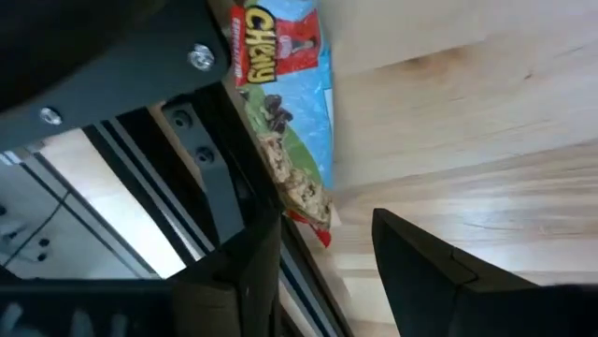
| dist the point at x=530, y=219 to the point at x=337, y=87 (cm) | 11 |
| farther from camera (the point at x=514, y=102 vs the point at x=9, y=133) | point at x=9, y=133 |
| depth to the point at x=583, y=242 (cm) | 14 |
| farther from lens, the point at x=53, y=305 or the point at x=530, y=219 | point at x=530, y=219 |
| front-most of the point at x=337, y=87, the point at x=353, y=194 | point at x=337, y=87 |
